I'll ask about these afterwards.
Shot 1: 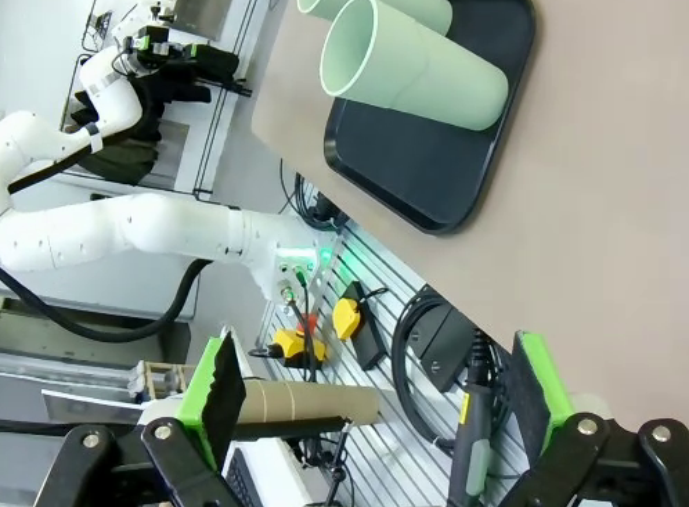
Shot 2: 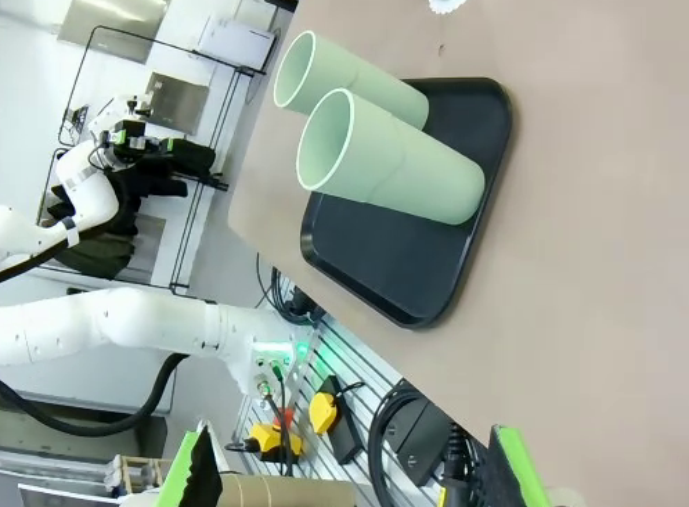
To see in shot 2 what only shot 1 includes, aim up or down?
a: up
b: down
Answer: b
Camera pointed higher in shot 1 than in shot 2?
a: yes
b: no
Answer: b
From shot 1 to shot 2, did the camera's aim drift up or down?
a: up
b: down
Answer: a
